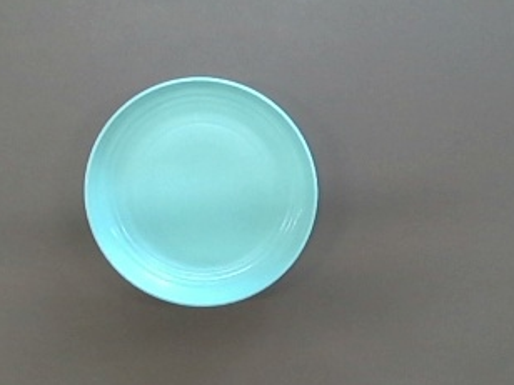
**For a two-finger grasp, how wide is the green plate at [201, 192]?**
19.8 cm

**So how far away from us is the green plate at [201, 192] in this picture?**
56.9 cm

